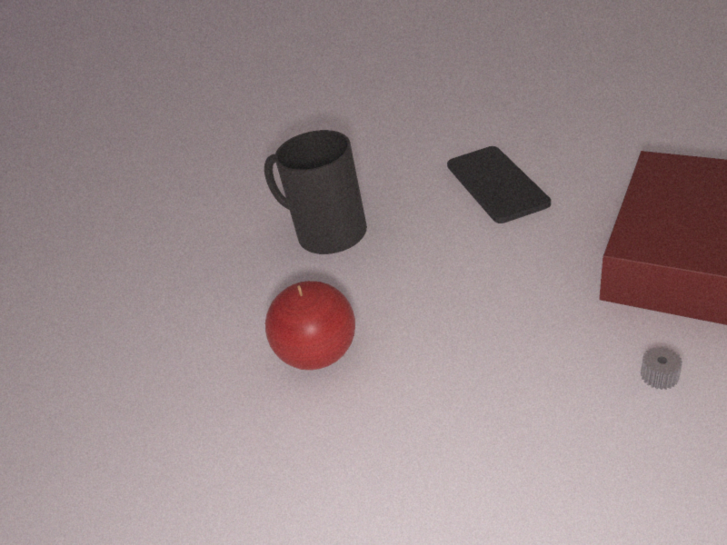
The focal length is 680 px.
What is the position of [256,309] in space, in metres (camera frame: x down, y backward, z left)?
(0.039, -0.712, 0.112)

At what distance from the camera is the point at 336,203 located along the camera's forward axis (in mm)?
722

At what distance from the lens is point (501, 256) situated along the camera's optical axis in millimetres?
712

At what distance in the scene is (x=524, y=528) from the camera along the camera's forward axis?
1.596 ft

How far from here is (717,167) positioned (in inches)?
26.61

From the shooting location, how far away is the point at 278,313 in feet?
1.957

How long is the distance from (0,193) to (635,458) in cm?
92.0

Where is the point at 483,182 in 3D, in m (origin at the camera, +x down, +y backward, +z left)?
(-0.107, -0.805, -0.142)

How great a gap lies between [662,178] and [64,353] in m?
0.638

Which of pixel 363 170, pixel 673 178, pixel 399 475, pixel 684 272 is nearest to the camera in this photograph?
pixel 399 475

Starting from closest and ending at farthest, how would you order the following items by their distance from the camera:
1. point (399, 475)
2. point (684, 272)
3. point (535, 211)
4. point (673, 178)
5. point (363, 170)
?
point (399, 475) → point (684, 272) → point (673, 178) → point (535, 211) → point (363, 170)

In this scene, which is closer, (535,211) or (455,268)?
(455,268)

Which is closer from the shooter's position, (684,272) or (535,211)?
(684,272)

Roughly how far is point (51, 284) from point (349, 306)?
1.329 ft

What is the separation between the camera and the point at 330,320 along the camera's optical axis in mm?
590

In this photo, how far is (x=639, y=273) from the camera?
60.1 cm

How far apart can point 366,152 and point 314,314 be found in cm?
38.8

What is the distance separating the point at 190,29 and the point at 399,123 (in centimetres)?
66.9

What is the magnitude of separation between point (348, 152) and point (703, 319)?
0.375m

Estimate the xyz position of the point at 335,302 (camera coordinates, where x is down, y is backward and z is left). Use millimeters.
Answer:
(26, -601, 25)

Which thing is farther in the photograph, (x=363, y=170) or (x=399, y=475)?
(x=363, y=170)

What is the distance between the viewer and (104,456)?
1.960ft

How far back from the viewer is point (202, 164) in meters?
0.964
